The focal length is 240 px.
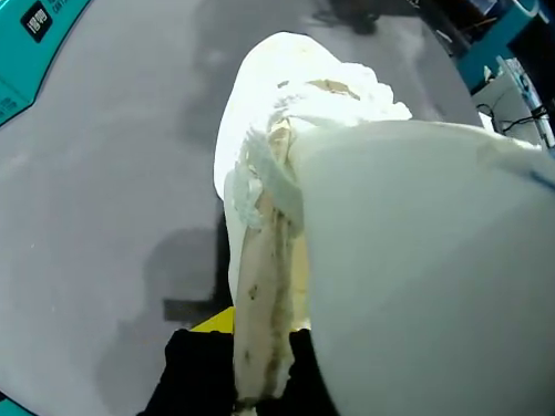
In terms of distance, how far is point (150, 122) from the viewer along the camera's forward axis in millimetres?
160

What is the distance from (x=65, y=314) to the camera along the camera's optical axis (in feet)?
0.390

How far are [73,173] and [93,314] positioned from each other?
0.120 m

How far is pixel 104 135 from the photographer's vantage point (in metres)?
0.152

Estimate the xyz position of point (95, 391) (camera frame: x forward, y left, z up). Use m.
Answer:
(0.108, 0.155, -0.159)

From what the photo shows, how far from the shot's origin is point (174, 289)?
14.1 cm

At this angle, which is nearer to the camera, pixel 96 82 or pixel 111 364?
pixel 111 364

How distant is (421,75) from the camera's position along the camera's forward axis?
0.222m

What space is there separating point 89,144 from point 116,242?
9.4cm

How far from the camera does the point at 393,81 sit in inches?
8.20

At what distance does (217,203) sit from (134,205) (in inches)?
2.46

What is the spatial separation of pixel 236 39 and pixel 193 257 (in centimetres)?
20.8

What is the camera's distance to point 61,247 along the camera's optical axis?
12.9 centimetres

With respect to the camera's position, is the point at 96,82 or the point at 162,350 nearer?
the point at 162,350

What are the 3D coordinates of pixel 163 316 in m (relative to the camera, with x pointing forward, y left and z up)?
(0.136, 0.078, -0.075)

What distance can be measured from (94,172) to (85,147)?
0.096ft

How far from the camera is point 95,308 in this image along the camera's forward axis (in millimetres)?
127

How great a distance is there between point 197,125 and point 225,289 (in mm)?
122

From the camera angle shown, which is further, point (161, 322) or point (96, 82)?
point (96, 82)

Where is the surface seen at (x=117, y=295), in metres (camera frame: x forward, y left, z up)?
(0.133, 0.115, -0.063)

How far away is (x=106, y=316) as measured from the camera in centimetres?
12.7
